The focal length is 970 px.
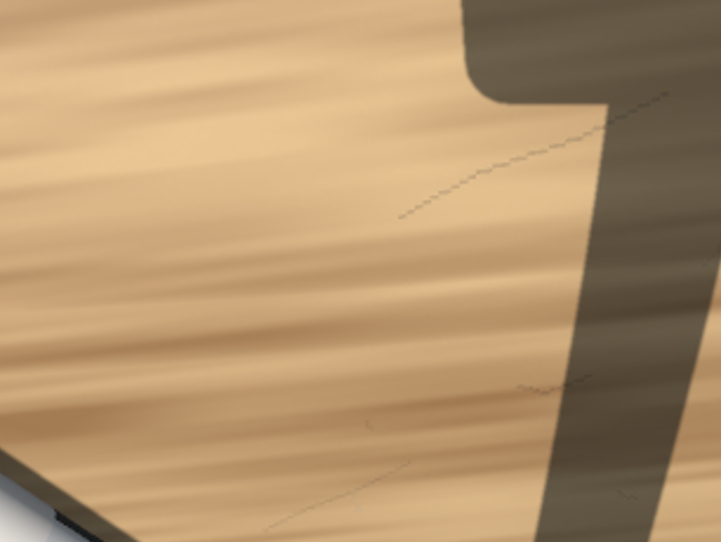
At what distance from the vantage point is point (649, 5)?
0.113 m

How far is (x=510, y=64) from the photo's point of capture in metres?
0.115

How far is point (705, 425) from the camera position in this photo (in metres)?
0.140

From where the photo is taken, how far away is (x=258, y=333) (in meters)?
0.127
